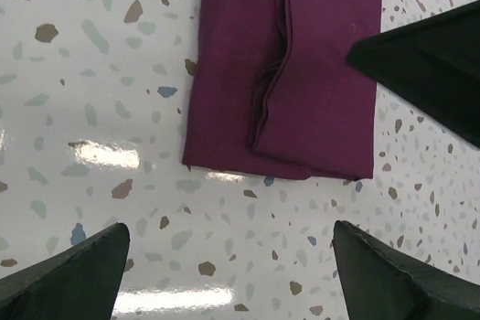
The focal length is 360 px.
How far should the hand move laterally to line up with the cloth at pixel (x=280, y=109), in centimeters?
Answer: 4.1 to the right
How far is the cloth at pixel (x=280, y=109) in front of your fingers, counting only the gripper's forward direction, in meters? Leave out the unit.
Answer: 0.217
